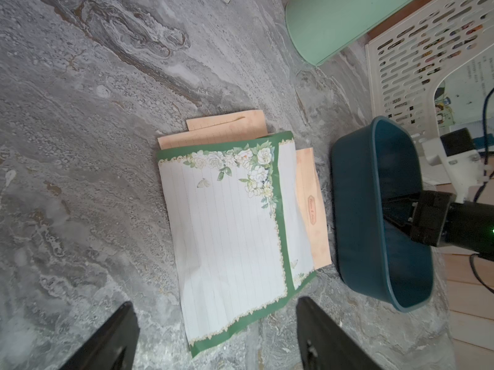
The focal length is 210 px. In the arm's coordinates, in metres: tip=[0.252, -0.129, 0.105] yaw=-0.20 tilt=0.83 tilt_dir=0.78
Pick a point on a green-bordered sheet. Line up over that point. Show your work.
Green-bordered sheet: pixel (244, 258)
Where the gripper would land: (159, 272)
Offset right in the picture ≈ 0.078 m
Offset up in the picture ≈ 0.007 m
Picture right, in the arm's axes = (cos(yaw), sin(yaw)) = (cos(-0.20), sin(-0.20)) = (0.980, -0.199)
Picture up, in the arm's axes = (-sin(yaw), cos(yaw)) = (0.199, 0.980)
Move = offset right × picture right + offset up × picture up = 0.078 × (0.980, -0.199) + 0.007 × (0.199, 0.980) = (0.078, -0.009) m
Target = tip + move = (0.252, -0.129) + (0.078, -0.009) = (0.330, -0.138) m
Distance to move = √(0.078² + (-0.009)²) = 0.079 m
Lined up before moving (within 0.02 m)? 0.079 ≥ 0.02, so no
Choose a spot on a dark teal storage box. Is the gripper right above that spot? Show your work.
Dark teal storage box: pixel (386, 264)
Where the gripper would land: (159, 272)
Offset right in the picture ≈ 0.250 m
Offset up in the picture ≈ -0.003 m
Picture right, in the arm's axes = (cos(yaw), sin(yaw)) = (cos(-0.20), sin(-0.20)) = (0.980, -0.199)
Picture up, in the arm's axes = (-sin(yaw), cos(yaw)) = (0.199, 0.980)
Move = offset right × picture right + offset up × picture up = 0.250 × (0.980, -0.199) + (-0.003) × (0.199, 0.980) = (0.244, -0.053) m
Target = tip + move = (0.252, -0.129) + (0.244, -0.053) = (0.496, -0.182) m
Distance to move = √(0.244² + (-0.053)²) = 0.250 m
Lined up (within 0.02 m)? 0.250 ≥ 0.02, so no
